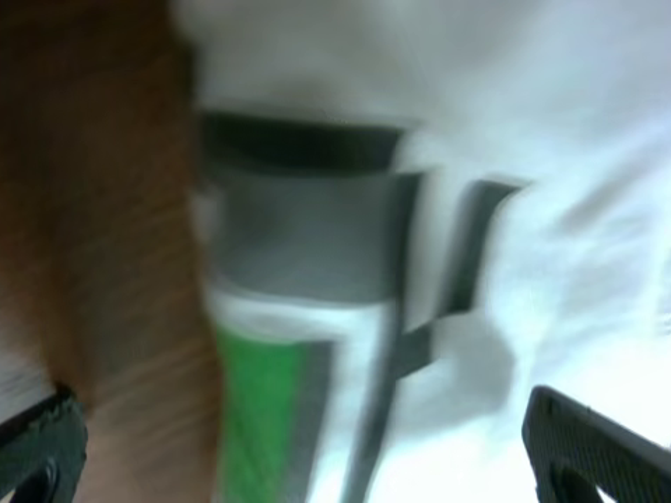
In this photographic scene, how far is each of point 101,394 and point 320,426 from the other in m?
0.062

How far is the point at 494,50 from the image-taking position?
95 mm

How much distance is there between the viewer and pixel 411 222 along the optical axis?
4.24 inches

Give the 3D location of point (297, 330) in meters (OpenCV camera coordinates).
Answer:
(-0.009, 0.019, 0.107)

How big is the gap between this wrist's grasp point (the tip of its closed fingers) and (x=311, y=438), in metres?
0.043

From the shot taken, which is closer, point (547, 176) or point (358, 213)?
point (358, 213)

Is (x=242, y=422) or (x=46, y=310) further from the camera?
(x=242, y=422)

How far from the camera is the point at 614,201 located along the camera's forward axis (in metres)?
0.144

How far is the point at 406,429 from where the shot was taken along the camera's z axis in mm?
154

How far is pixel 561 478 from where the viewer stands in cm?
8.5

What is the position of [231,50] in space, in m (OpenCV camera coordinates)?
(-0.017, -0.032, 0.072)

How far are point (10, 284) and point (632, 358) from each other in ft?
0.799

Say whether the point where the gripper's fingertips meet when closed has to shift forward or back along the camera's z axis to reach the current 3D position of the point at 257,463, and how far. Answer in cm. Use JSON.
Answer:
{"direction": "forward", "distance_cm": 3.4}

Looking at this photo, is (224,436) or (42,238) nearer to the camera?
(42,238)

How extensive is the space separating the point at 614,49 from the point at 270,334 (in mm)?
106

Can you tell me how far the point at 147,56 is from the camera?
6.8cm

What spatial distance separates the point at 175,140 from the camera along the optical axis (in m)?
0.076

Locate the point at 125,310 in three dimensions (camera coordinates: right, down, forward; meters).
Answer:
(-0.042, 0.012, 0.088)

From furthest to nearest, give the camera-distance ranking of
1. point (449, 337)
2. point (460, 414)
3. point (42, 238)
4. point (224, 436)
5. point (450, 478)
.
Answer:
point (450, 478)
point (460, 414)
point (449, 337)
point (224, 436)
point (42, 238)

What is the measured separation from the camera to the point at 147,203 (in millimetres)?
79

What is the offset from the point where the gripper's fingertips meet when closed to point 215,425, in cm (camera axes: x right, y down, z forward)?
(-2.4, 1.1, 2.1)

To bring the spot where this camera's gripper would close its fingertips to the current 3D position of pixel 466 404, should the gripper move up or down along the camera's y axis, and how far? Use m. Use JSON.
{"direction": "down", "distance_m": 0.020}

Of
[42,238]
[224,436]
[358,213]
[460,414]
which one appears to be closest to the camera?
[42,238]

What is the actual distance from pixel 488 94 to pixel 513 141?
0.016 meters

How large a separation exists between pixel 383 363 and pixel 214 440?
0.166 feet

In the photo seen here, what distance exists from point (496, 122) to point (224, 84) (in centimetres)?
6.3

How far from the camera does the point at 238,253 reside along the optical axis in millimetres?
90
